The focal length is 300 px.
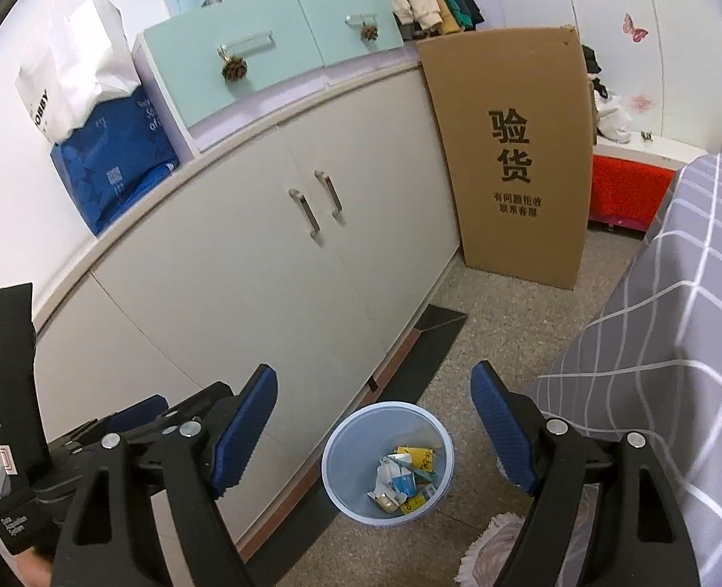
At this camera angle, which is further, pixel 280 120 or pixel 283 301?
pixel 283 301

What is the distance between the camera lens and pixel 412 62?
654 millimetres

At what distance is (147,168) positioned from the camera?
17.13 inches

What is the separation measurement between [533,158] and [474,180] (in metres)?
0.210

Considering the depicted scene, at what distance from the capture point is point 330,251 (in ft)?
2.040

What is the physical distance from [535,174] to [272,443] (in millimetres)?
960

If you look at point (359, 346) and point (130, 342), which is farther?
point (359, 346)

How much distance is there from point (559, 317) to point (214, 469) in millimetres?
1013

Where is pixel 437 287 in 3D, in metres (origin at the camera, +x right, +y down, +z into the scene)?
(0.274, -0.022, 1.073)

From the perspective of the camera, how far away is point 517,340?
833 mm

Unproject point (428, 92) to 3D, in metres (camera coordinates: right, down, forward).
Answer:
(0.192, -0.587, 0.737)

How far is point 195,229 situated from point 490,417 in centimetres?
44.4

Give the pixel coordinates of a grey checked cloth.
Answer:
(689, 328)

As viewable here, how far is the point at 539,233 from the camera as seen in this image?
2.690ft

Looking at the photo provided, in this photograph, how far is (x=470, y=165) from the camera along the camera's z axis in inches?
31.96

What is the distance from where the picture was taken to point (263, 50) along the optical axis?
17.83 inches

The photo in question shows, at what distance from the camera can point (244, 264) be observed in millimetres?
480

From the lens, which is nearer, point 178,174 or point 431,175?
point 178,174
